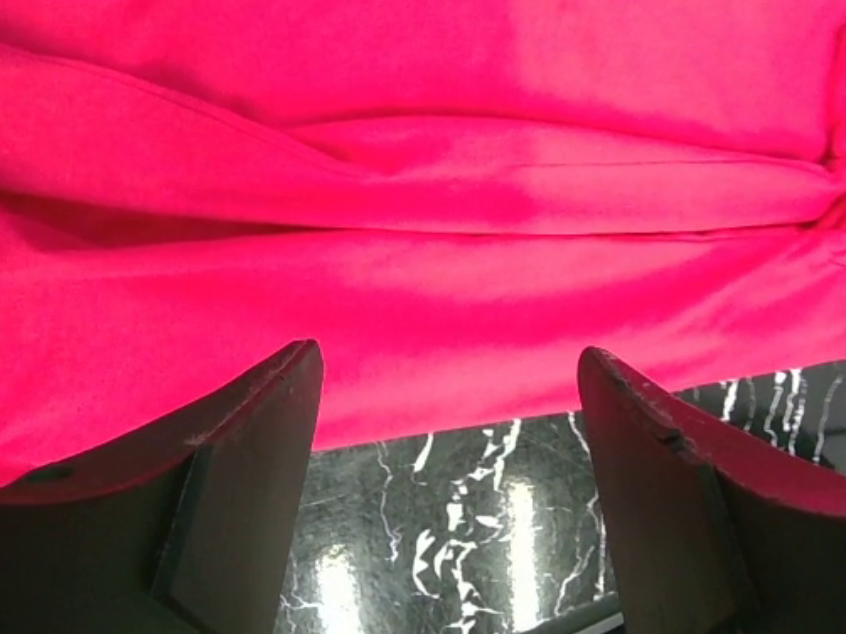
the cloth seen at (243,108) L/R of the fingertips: Left.
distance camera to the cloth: 21.2 centimetres.
